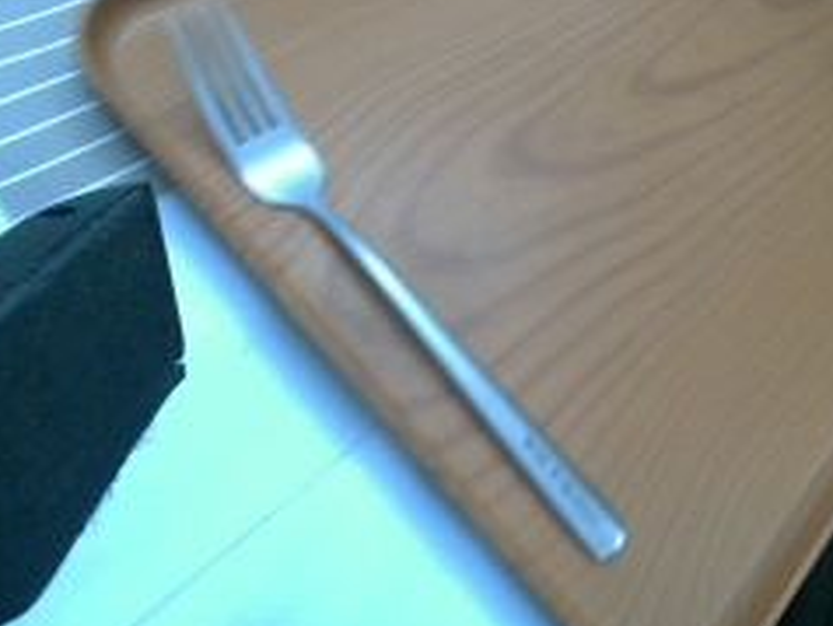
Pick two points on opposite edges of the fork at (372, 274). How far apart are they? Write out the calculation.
True size ≈ 19.5 cm
Edges: (175, 16), (557, 516)
Size in pixels = √((557 - 175)² + (516 - 16)²) = 629 px
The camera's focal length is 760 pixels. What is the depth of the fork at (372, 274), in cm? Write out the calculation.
Depth = focal length · true size / size in pixels = 760 · 19.5 / 629 = 23.6 cm
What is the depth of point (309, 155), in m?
0.23
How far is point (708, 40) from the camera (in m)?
0.32
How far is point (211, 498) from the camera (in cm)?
18.4
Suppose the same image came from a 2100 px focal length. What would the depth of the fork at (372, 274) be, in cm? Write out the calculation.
Depth = focal length · true size / size in pixels = 2100 · 19.5 / 629 = 65.1 cm
